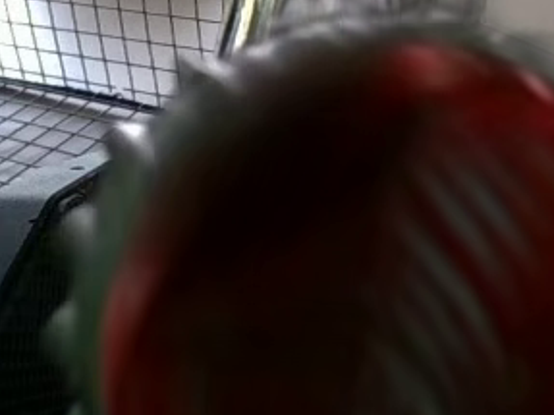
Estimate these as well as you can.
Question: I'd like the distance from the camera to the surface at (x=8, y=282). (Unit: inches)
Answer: 2.6

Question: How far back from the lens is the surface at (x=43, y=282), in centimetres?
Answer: 7.0

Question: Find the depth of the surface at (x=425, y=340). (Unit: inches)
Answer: 1.9

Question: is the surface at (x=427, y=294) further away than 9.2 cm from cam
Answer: No

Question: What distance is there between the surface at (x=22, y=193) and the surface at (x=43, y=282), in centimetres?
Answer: 1.0

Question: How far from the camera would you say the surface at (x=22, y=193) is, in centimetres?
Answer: 7.6

